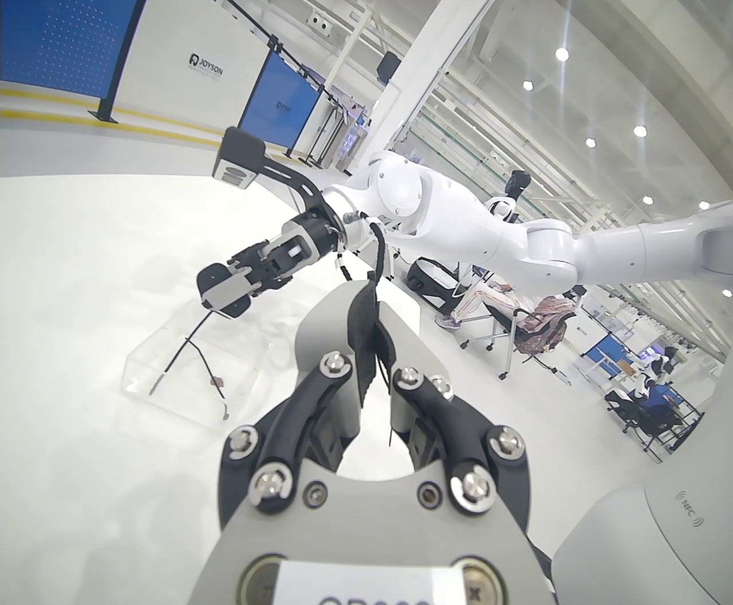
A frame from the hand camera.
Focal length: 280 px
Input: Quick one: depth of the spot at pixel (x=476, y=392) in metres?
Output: 2.20
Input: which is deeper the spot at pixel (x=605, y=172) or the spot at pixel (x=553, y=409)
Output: spot at pixel (x=605, y=172)
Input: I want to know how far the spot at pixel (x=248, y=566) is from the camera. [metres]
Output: 0.05
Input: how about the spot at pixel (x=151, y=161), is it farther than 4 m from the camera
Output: No.
